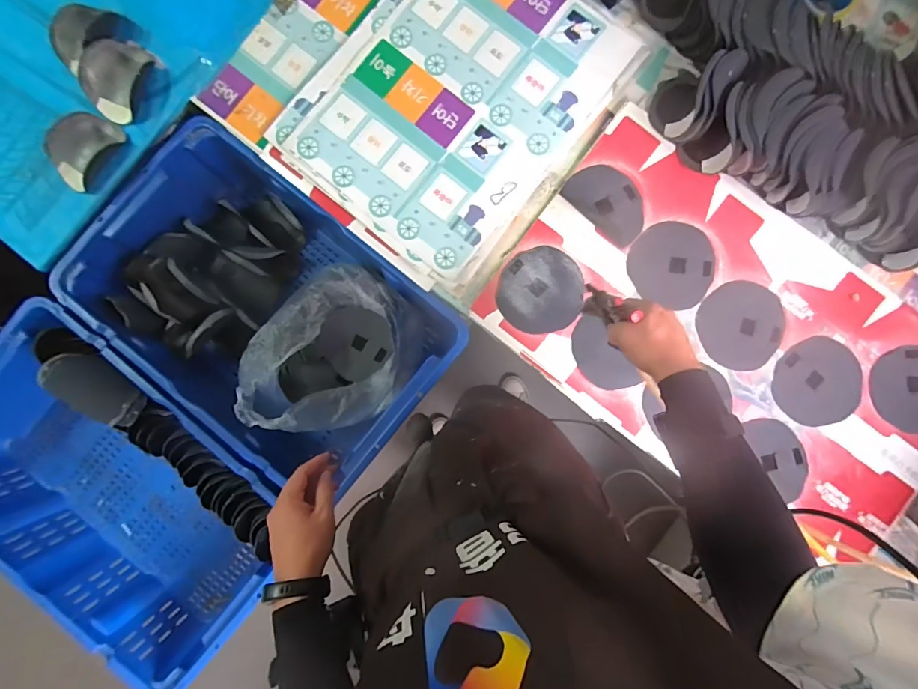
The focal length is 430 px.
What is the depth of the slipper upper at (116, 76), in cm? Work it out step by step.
Edge pixels: (134, 43), (104, 117)
True size ≈ 14.0 cm
Apparent size = √((134 − 104)² + (117 − 43)²) = 80 px
Depth = focal length × true size ÷ apparent size = 430 × 14.0 ÷ 80 = 75.2 cm
